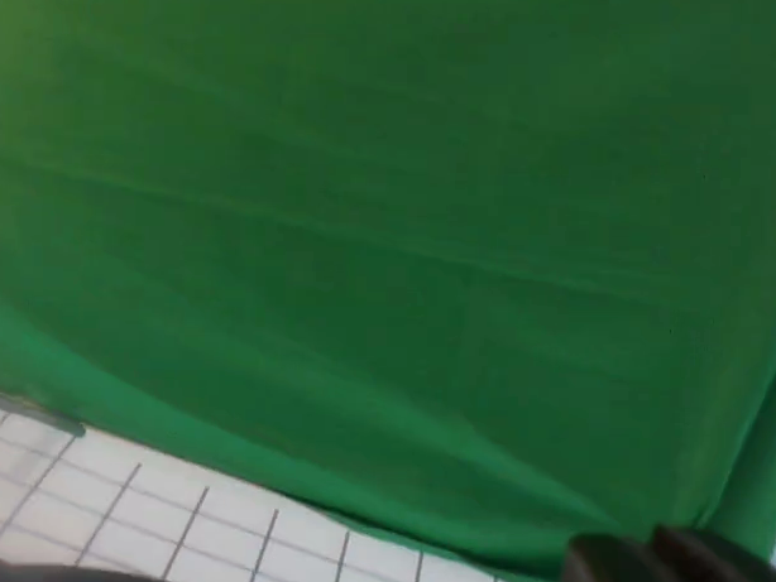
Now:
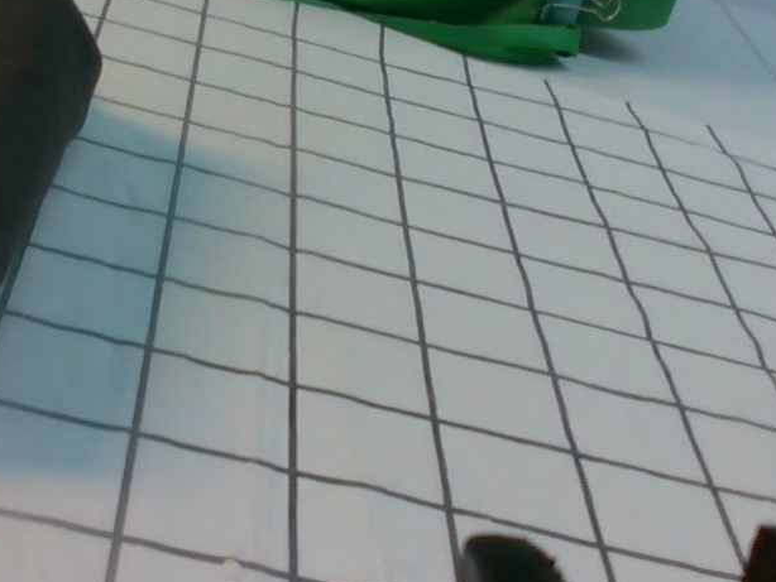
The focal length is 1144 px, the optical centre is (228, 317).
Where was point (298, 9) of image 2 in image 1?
[423, 559]
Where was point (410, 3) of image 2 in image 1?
[521, 559]
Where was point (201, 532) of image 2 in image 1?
out of view
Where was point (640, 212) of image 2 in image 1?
out of view
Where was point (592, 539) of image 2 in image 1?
out of view
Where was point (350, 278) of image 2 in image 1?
out of view
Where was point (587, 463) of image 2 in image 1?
out of view
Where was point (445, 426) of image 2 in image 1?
out of view
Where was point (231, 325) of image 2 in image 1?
out of view
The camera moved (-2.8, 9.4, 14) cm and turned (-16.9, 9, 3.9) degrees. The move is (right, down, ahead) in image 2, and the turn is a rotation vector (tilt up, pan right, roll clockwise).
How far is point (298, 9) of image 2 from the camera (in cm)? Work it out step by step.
Match in image 1: (423, 559)
Lens distortion: small
Without the rotation = (423, 559) rotated by (16.9, -9, -3.9) degrees = (243, 209)
Parallax in y = 209 − 9 = 200 px
Pixels from centre = 209 − 317 = -108 px
Depth = (focal length × move down − pixels from centre × move ahead) ÷ parallax = (1144 × 9.4 − (-108) × 14) ÷ 200 = (10753.6 − (-1512)) ÷ 200 = 12265.6 ÷ 200 = 61.3 cm
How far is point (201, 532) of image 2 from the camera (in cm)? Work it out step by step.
Match in image 1: out of view, so can't triangulate
Depth by eye ≈ 31.1 cm
